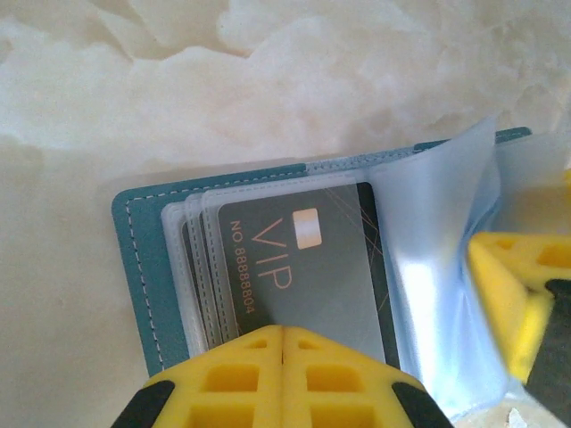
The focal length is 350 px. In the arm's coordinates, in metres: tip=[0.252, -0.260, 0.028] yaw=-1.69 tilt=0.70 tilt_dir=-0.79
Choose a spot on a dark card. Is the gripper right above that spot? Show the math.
Dark card: pixel (312, 268)
Where the gripper would land: (258, 331)
Offset right in the image ≈ 0.013 m
Offset up in the image ≈ 0.020 m
Image right, in the arm's axes = (cos(yaw), sin(yaw)) = (cos(-1.69), sin(-1.69)) = (-0.119, -0.993)
Image up, in the arm's axes = (-sin(yaw), cos(yaw)) = (0.993, -0.119)
Move = offset right · image right + offset up · image up = 0.013 · (-0.119, -0.993) + 0.020 · (0.993, -0.119) = (0.018, -0.015) m
Target = tip + move = (0.252, -0.260) + (0.018, -0.015) = (0.270, -0.275) m
Distance to move = √(0.018² + (-0.015)²) = 0.023 m
Lined up (within 0.02 m)? 0.023 ≥ 0.02, so no
